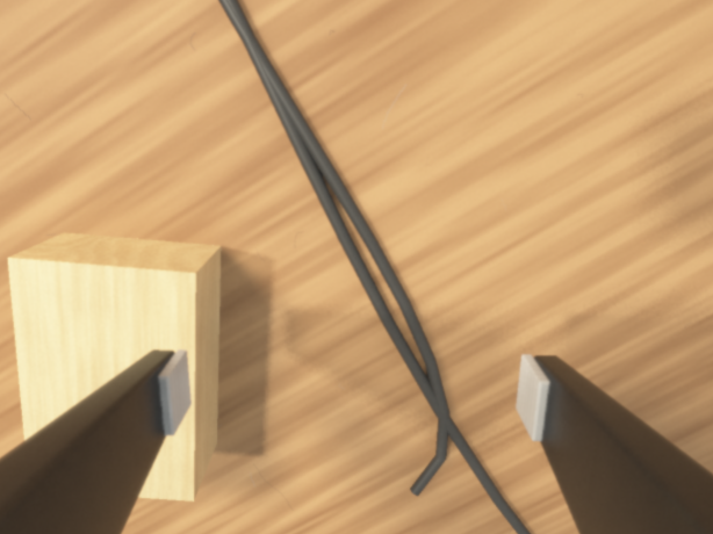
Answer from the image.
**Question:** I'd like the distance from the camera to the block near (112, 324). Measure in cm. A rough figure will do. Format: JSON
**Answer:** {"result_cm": 15}

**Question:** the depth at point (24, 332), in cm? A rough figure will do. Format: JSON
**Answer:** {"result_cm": 15}

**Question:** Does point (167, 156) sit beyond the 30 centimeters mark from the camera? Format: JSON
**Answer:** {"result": false}

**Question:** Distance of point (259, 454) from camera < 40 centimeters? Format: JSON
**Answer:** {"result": true}

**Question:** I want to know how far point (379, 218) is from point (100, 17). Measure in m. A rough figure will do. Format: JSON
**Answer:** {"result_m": 0.10}

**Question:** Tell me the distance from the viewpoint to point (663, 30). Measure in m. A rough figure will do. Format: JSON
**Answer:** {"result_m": 0.16}

